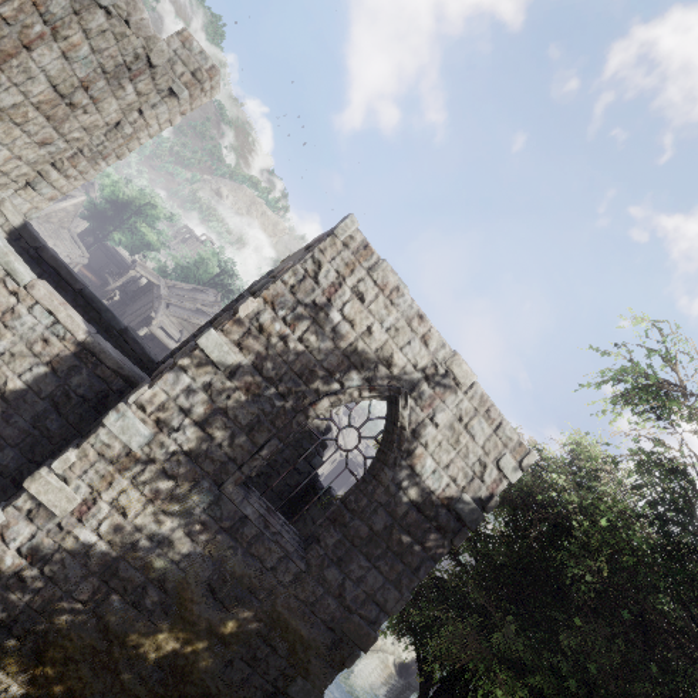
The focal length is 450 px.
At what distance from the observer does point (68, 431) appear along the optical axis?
795 cm

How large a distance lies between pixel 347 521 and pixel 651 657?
249 inches

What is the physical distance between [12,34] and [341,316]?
6.56 metres

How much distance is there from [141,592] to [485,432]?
6373 millimetres

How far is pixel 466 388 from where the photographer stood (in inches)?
340

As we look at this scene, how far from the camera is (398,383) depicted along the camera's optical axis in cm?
823

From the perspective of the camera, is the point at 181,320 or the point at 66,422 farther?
the point at 181,320

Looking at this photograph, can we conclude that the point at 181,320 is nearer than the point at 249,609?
No

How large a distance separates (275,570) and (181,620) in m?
1.56

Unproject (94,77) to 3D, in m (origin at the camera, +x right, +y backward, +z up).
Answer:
(-5.02, -8.78, 5.39)

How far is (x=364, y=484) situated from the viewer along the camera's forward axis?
833 cm

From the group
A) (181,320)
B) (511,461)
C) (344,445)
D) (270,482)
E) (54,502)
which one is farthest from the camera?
(344,445)

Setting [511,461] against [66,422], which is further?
[511,461]

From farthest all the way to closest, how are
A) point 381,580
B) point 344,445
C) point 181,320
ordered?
1. point 344,445
2. point 181,320
3. point 381,580

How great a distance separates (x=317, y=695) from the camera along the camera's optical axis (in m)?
8.28

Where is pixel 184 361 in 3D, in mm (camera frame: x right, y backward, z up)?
(-2554, -7152, -173)

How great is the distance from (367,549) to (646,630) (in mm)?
5495

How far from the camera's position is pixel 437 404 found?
849 centimetres

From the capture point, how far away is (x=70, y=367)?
25.8ft

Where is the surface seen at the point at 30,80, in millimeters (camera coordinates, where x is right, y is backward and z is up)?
(-5519, -7742, 4681)

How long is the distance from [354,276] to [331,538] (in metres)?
4.53

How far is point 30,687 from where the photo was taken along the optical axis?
6975 mm

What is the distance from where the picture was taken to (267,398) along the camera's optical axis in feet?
24.9
